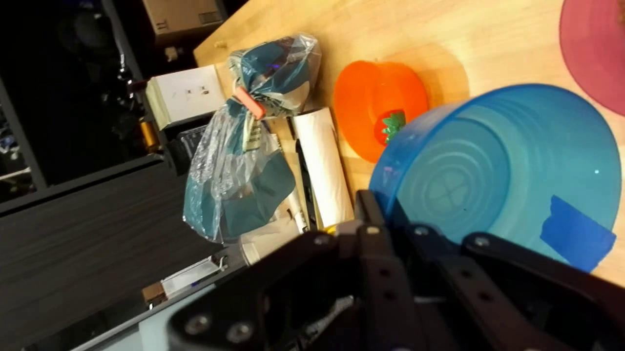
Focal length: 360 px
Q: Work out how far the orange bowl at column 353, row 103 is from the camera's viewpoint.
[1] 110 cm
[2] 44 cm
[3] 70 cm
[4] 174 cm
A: [2] 44 cm
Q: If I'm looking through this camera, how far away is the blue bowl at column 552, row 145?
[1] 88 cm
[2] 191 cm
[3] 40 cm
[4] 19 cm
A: [4] 19 cm
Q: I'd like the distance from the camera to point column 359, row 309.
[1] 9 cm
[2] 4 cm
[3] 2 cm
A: [1] 9 cm
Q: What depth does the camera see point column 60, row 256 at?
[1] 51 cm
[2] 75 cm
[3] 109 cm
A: [3] 109 cm
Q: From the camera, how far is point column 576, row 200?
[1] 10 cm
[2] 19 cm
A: [2] 19 cm
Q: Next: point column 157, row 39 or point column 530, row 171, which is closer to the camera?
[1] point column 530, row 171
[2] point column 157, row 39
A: [1] point column 530, row 171
